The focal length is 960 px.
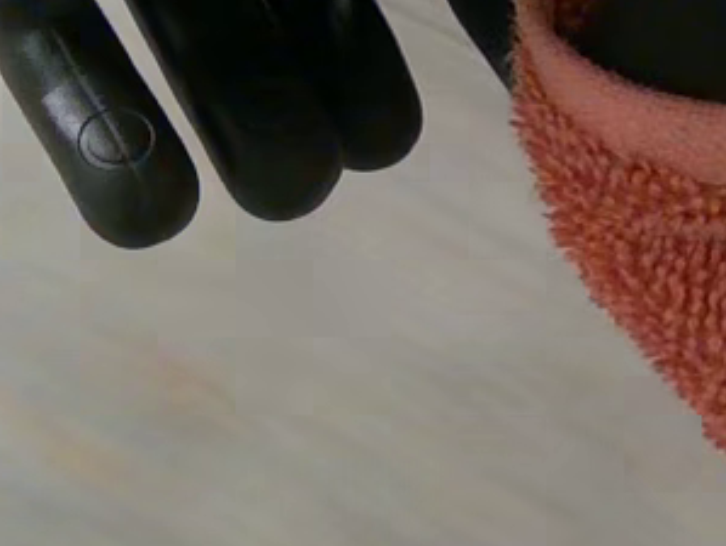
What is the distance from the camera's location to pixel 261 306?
1.672 feet

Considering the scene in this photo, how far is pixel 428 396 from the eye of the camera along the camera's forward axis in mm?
496

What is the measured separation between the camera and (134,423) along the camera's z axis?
0.502m

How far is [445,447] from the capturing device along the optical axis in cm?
49.1

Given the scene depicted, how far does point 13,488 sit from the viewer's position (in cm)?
50.0

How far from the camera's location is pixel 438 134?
0.521m

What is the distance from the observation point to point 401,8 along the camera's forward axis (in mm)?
535

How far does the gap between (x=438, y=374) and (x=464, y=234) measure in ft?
0.250

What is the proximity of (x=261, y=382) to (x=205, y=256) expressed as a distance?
0.075 metres

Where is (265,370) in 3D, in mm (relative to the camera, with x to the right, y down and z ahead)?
(-51, 50, 503)

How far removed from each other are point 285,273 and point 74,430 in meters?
0.136

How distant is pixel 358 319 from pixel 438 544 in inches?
4.76

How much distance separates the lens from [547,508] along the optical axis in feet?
1.582

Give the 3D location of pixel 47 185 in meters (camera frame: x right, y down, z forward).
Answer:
(-0.174, -0.049, 0.528)

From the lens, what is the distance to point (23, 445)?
50.4 cm

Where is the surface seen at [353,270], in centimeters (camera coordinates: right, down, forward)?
(-0.5, -0.2, 51.0)

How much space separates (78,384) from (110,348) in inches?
0.97

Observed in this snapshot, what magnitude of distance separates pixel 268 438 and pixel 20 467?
5.09 inches
